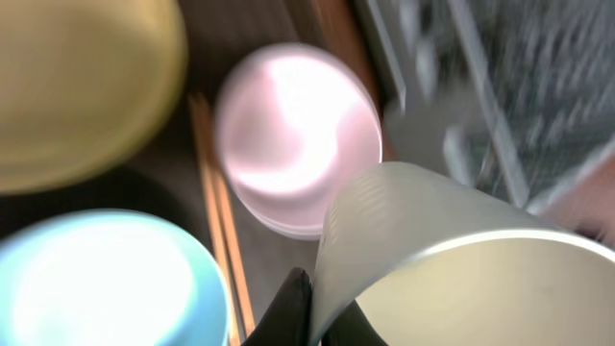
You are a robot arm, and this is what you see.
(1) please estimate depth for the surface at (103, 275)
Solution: 18.6 cm
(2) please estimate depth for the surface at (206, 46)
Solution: 22.6 cm
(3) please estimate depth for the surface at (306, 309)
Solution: 7.2 cm
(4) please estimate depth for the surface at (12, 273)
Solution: 16.4 cm
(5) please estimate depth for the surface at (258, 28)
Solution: 24.6 cm
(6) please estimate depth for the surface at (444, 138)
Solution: 25.1 cm
